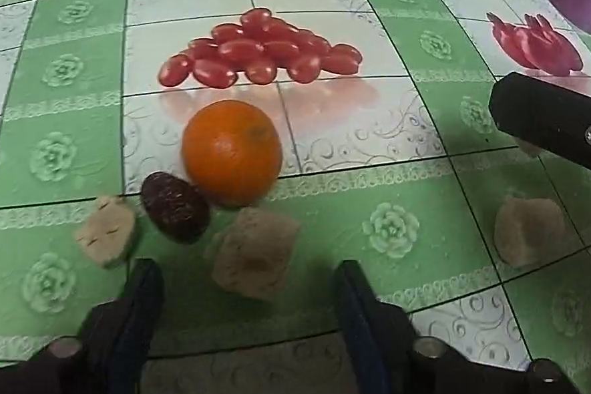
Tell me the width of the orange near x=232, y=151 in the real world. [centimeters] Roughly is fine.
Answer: about 3 cm
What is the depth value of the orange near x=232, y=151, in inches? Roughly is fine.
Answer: about 5 in
